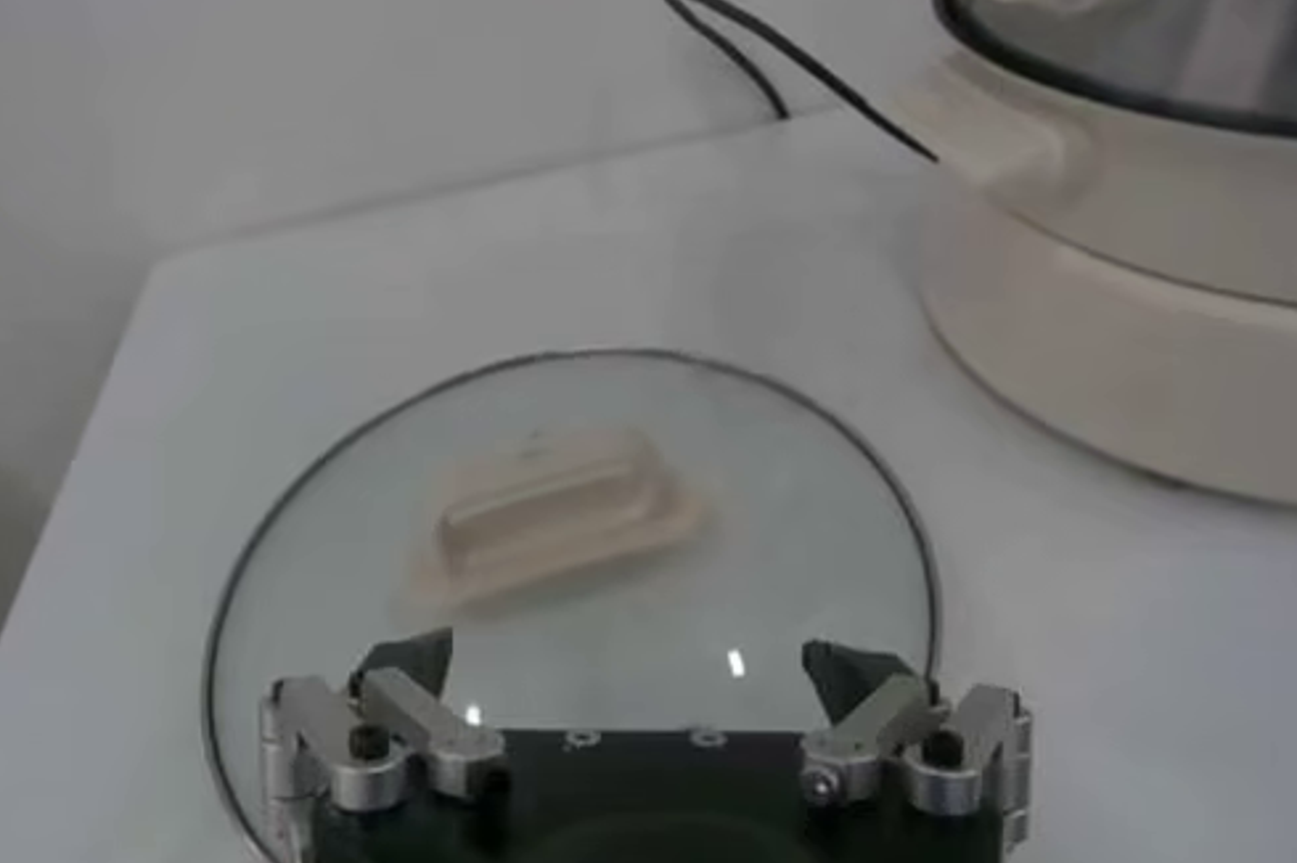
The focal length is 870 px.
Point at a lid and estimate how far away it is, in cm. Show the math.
Location: (612, 509)
Edges: (209, 647), (898, 490)
Span in the image = √((898 − 209)² + (647 − 490)²) = 707 px
Real span ≈ 28.6 cm
Distance = focal length × real span / span in the image = 870 × 28.6 / 707 = 35.2 cm
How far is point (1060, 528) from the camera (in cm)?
33.8
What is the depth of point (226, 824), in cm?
30.0
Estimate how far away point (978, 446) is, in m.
0.37
